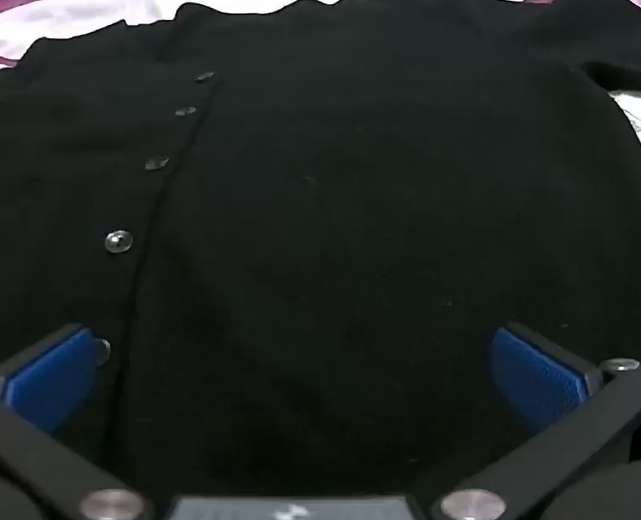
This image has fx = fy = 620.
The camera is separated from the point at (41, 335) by 8.7 inches.
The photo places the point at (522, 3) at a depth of 16.5 inches.
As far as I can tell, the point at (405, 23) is 16.3 inches from the camera.
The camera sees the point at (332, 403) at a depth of 7.7 inches.
